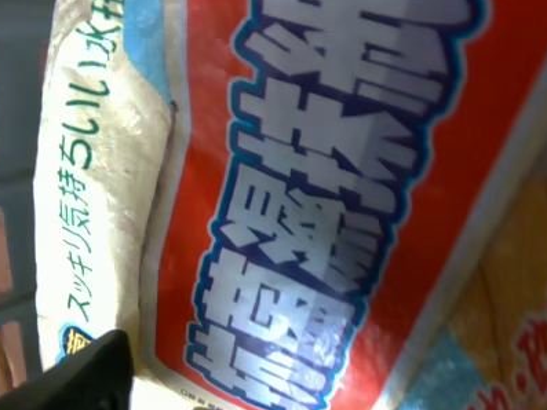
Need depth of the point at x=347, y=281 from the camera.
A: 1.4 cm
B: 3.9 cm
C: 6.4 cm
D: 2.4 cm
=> C
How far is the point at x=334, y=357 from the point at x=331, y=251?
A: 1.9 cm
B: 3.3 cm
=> A
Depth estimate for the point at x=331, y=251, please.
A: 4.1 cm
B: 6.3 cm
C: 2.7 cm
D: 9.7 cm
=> B
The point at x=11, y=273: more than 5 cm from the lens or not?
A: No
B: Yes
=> B
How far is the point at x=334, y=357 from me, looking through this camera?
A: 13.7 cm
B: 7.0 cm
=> B
